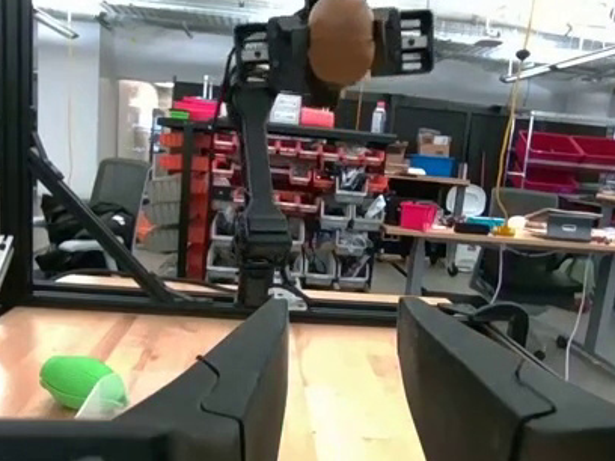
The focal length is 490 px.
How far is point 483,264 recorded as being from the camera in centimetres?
300.5

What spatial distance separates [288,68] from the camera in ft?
1.38

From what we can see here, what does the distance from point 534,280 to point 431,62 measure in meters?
2.75

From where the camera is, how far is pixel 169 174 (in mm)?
2732

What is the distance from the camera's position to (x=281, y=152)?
2261 mm

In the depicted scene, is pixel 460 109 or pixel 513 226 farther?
pixel 460 109

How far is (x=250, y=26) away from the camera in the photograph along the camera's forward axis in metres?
0.45

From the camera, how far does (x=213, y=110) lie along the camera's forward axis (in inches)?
102.26

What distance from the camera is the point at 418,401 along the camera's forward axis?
0.09 meters

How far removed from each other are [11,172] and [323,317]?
0.50m

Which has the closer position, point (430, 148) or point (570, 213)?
point (570, 213)

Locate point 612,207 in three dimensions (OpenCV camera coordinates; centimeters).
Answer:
(225.3, -17.2, 363.2)

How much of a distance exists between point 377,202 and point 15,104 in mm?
1826

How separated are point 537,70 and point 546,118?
50.4 centimetres

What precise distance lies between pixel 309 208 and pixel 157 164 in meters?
1.02

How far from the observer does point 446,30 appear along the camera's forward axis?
4.74 metres

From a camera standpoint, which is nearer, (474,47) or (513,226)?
(513,226)

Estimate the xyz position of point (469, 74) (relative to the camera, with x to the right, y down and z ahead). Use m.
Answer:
(1.604, -1.546, 4.864)

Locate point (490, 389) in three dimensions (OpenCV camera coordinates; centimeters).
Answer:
(2.4, 2.1, 6.5)

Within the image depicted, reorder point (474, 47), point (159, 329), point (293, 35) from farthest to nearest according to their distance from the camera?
point (474, 47)
point (159, 329)
point (293, 35)

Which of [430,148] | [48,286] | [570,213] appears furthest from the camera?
[430,148]

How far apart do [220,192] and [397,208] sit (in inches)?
35.88

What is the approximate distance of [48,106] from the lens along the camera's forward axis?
15.173 feet
